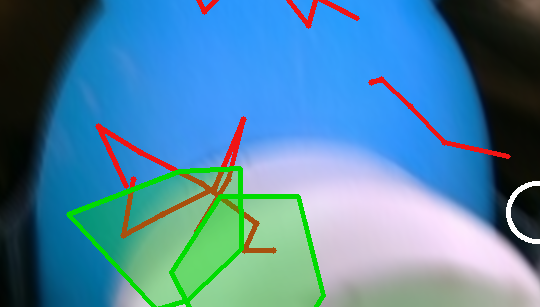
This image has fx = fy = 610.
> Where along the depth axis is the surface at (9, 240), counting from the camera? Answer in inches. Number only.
3.1
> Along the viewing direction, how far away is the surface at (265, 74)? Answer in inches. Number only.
3.0
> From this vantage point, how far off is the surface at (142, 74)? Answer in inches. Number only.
3.1
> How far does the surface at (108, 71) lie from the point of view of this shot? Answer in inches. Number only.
3.2
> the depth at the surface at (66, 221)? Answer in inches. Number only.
3.1
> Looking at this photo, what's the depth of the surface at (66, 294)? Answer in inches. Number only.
3.1
